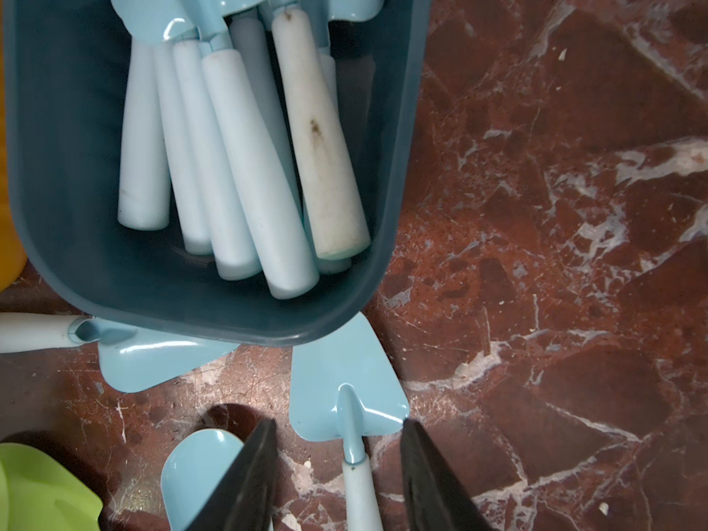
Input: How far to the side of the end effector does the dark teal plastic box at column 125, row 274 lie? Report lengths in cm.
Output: Probably 11.1 cm to the left.
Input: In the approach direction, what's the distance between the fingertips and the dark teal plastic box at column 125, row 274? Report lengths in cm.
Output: 7.7 cm along the approach axis.
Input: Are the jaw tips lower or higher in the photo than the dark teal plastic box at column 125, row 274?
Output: In the photo, the jaw tips appear lower than the dark teal plastic box at column 125, row 274.
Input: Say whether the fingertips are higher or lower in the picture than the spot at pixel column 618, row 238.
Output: The fingertips are lower in the picture.
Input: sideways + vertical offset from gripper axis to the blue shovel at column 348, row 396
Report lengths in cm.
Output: It's 0.5 cm to the right and 7.5 cm down.
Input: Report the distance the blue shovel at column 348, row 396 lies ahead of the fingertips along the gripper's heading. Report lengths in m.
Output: 0.076 m more.
